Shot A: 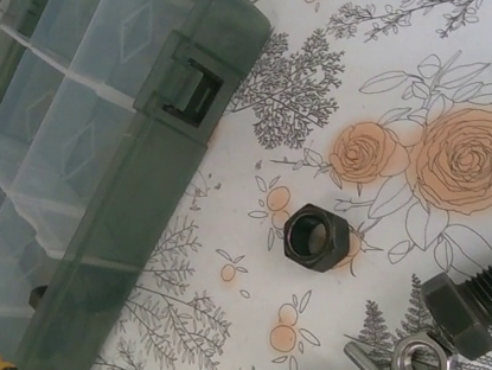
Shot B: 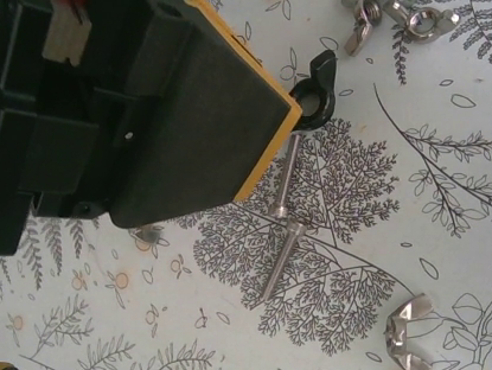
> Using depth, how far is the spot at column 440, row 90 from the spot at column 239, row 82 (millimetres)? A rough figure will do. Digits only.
90
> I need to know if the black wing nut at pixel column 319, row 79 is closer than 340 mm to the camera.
Yes
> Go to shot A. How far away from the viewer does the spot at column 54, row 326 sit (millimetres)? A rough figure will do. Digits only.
226
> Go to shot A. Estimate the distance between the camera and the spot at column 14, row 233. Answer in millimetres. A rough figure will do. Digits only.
262
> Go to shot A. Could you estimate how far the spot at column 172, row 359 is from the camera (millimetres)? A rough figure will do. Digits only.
226
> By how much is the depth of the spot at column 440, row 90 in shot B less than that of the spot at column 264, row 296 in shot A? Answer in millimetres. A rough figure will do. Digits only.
34
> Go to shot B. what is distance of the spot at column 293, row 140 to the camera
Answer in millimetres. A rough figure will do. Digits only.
192
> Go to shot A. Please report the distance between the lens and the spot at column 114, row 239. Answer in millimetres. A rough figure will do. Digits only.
227
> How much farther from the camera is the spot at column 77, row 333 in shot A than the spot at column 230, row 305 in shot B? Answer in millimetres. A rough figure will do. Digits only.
41
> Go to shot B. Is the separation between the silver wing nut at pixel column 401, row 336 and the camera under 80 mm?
No
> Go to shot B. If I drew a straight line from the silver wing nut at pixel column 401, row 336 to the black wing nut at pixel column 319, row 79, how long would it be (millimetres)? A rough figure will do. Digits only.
97
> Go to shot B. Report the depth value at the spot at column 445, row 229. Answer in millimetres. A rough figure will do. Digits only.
158
